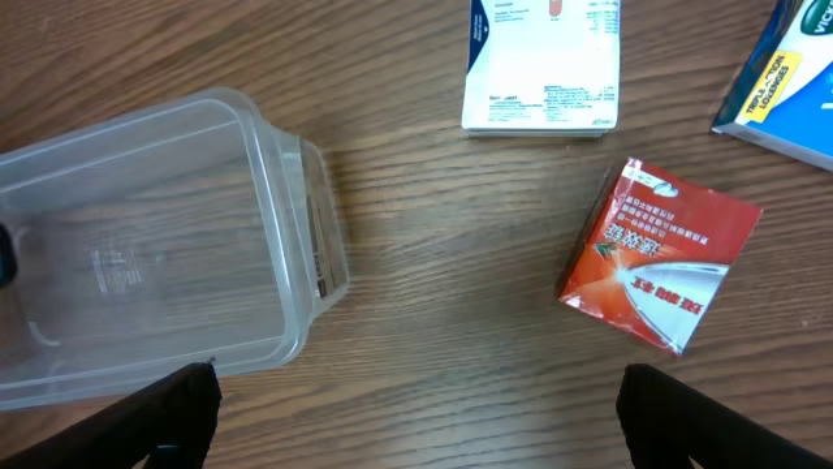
Side offset from my fingertips to the container at (169,219) in cm? Tell me briefly. Answer: Roughly 18.6 centimetres to the left.
Operator question: how far should I jog the arm left/right and up/down to center on the white box at (542,78) in cm? Answer in a sentence. Answer: Shift it 6.7 centimetres to the right and 5.3 centimetres up.
how far ahead along the gripper direction is the white box at (542,78)
(Unit: cm) Tell me briefly. Answer: 16.3 centimetres along the approach axis.
Give the along-axis distance from the fingertip plane to the container at (169,219). (Unit: cm) Tell me briefly. Answer: 22.2 centimetres ahead.
